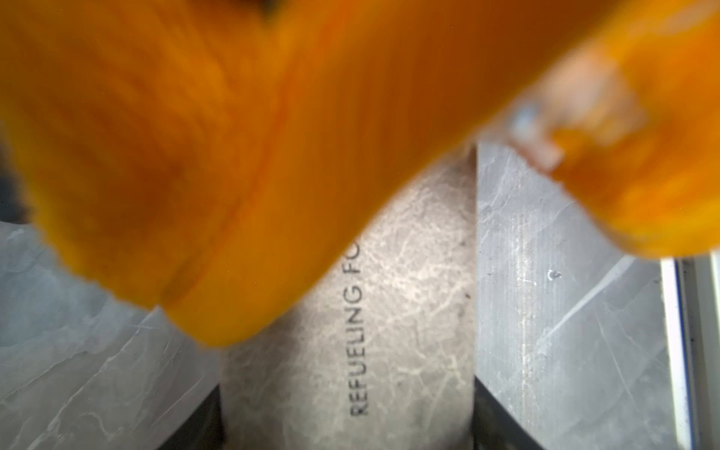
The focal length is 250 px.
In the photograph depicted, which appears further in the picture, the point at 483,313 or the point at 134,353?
the point at 134,353

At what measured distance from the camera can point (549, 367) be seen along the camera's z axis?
0.18 m

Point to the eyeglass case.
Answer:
(389,311)

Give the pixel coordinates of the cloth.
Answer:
(234, 155)

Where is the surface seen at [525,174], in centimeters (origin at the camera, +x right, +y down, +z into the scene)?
(14.0, -3.5, 20.4)

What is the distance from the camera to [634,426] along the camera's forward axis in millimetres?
171

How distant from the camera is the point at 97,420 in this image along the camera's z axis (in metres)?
0.23

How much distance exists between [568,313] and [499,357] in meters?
0.06

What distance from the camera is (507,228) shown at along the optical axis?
201mm

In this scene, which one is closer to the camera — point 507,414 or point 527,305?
point 507,414

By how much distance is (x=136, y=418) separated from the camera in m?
0.23

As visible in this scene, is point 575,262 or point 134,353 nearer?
point 575,262

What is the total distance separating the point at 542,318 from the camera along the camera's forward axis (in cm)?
18.8

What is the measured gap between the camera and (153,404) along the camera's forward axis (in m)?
0.23

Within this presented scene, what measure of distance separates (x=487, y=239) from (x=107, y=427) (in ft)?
1.23

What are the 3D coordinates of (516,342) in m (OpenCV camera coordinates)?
(0.123, 0.085, 0.189)

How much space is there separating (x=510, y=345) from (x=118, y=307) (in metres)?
0.35

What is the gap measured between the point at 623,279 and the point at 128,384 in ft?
1.39

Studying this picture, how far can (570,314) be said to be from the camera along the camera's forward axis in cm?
18.6
